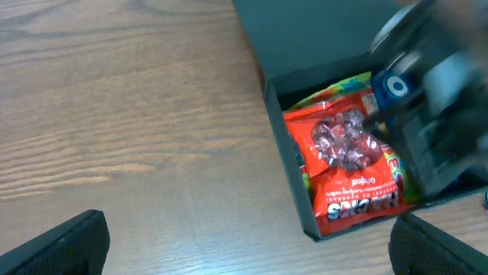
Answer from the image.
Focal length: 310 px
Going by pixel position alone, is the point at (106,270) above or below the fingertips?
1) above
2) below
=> 2)
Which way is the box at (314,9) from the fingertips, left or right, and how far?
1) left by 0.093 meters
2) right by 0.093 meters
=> 2)
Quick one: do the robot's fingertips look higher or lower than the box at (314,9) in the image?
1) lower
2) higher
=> 1)
